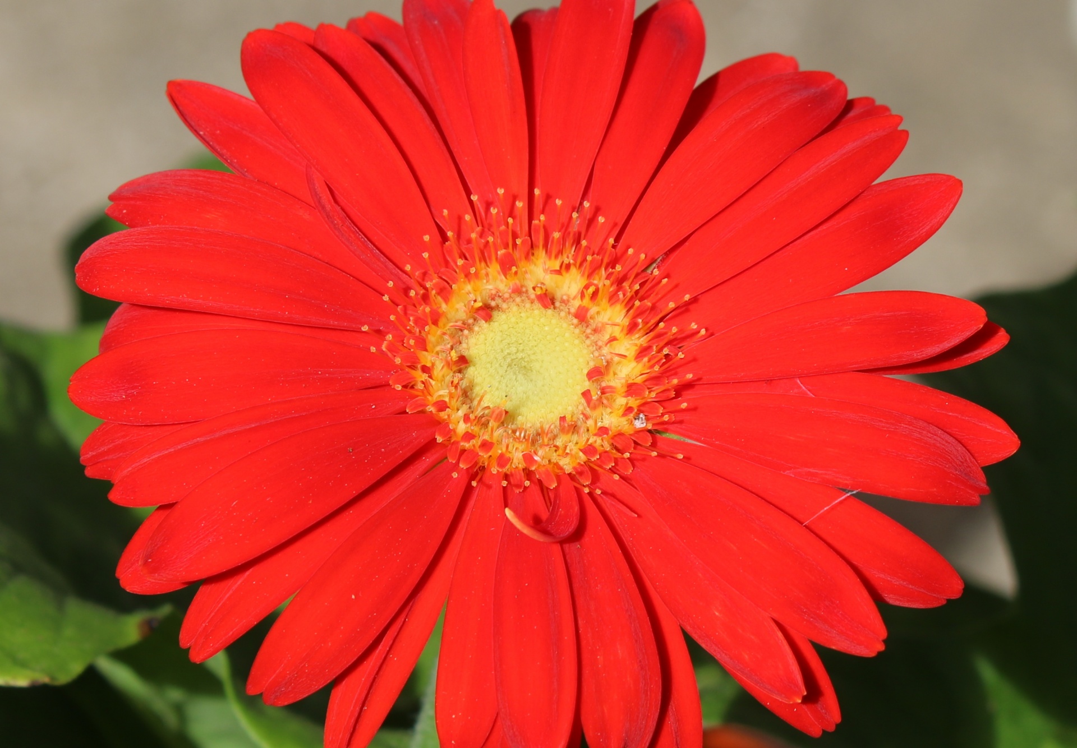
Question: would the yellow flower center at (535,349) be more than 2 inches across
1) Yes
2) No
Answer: 2) No

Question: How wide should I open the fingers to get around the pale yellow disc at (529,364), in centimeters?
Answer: 1.3 centimeters

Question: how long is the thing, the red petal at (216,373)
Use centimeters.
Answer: 3.0 centimeters

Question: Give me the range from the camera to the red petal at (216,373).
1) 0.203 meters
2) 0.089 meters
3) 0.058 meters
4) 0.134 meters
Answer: 4) 0.134 meters

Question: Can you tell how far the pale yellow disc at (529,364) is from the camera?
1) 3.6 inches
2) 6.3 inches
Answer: 2) 6.3 inches

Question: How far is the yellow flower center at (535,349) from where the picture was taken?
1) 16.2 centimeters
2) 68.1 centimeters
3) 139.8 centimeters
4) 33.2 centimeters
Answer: 1) 16.2 centimeters

